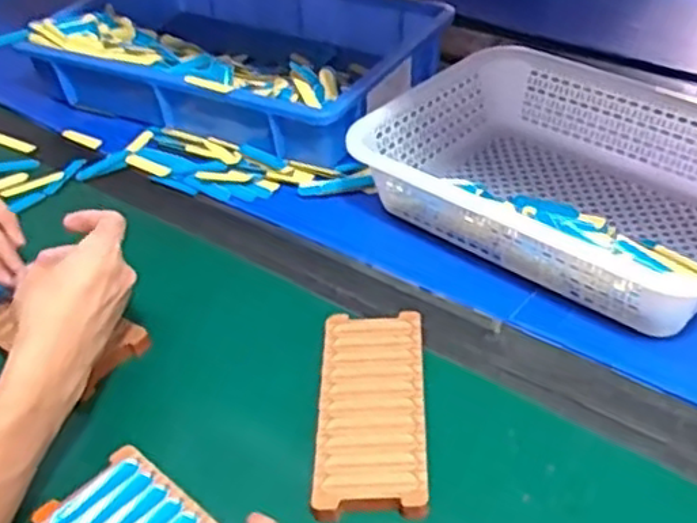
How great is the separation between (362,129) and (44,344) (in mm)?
340

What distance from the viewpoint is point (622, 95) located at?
796mm

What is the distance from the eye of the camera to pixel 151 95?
0.897 metres

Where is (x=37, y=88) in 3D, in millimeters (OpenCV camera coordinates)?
(-378, -210, 1014)

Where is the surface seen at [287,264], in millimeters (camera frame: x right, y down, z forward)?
(-51, 3, 686)

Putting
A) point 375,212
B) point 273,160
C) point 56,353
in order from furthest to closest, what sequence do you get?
point 273,160 > point 375,212 > point 56,353

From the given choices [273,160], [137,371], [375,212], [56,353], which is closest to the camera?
[56,353]

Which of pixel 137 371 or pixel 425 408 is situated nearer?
pixel 425 408

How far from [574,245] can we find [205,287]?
0.978 feet

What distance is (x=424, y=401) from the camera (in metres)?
0.561

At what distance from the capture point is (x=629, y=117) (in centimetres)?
79.5

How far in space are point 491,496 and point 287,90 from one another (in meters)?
0.465

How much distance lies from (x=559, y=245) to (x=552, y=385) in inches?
4.61

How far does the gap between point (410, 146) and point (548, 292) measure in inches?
8.57

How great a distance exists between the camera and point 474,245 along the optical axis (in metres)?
0.680

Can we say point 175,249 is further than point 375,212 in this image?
No

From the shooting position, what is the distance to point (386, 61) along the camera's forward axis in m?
0.843

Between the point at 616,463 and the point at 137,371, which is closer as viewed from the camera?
the point at 616,463

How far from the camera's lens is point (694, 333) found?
1.989 feet

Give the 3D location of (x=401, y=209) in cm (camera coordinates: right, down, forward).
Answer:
(4.9, -4.7, 73.0)

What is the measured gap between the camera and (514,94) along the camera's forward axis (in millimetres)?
851

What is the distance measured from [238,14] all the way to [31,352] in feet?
2.339

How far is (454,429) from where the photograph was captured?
21.46 inches
